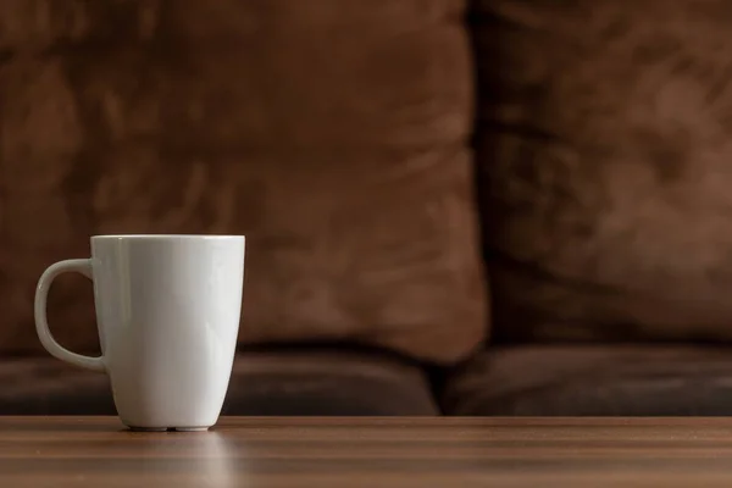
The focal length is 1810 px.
> Is the mug handle located at (44, 323) small enough across to fit a 8 cm opening?
[A] No
[B] Yes
B
> Camera-to-mug base located at (167, 428) range?
[A] 49.5 cm
[B] 70.8 cm
[C] 34.6 cm
[D] 101.3 cm
D
> Along its longest axis, how long is the mug rim located at (167, 237)?
[A] 8.4 cm
[B] 15.3 cm
[C] 50.8 cm
[D] 27.9 cm
A
> Estimate, in the real 3D scene, the distance from the white mug located at (160, 323) to the mug handle located at (44, 323).
[A] 5.3 cm
[B] 14.5 cm
[C] 8.8 cm
C
